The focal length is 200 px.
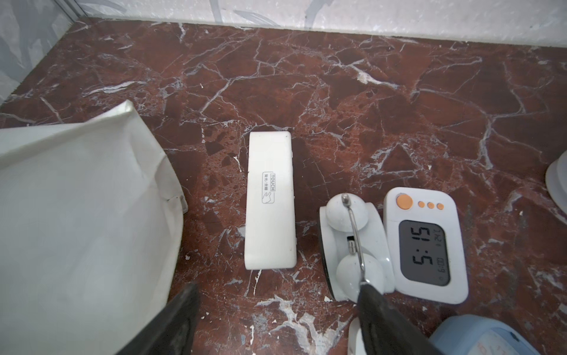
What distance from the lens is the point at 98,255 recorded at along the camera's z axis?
14.3 cm

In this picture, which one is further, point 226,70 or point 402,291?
point 226,70

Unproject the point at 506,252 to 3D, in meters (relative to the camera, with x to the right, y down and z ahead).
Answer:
(0.253, 0.076, 0.219)

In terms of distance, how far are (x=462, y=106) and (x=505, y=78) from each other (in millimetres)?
86

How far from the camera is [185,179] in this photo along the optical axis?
0.950ft

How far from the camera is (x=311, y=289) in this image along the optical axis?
22.3 centimetres

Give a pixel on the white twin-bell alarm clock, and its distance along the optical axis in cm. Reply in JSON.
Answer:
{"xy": [341, 246], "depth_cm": 16.1}

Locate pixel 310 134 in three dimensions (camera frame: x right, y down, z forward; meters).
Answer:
(0.050, -0.062, 0.299)

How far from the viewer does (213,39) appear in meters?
0.402

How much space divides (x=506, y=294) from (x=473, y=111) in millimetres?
221

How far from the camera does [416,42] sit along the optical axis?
0.347 meters

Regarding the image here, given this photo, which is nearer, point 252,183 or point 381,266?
point 381,266

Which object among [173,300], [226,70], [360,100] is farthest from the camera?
[226,70]

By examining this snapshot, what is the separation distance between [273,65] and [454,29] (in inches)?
13.13

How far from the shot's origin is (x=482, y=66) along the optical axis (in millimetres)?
315

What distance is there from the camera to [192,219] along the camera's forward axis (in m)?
0.266

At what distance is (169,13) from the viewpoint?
44.9 centimetres

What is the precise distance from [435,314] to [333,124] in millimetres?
240
